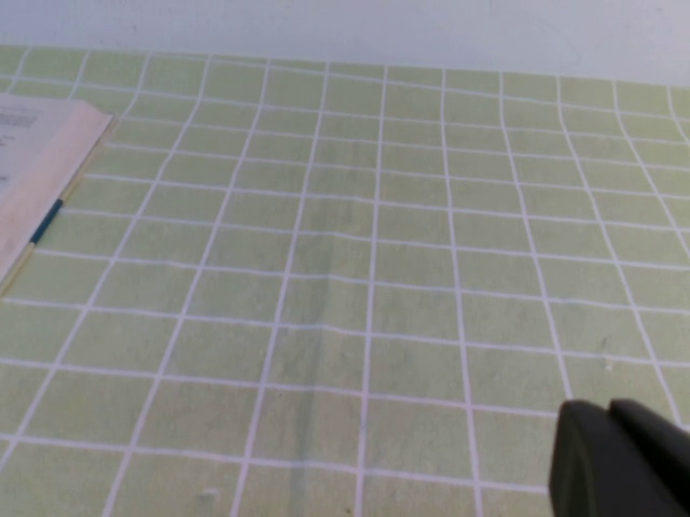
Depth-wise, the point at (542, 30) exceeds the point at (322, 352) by 0.224 m.
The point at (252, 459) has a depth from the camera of 0.273 m.
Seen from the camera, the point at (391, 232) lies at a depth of 0.402 m.
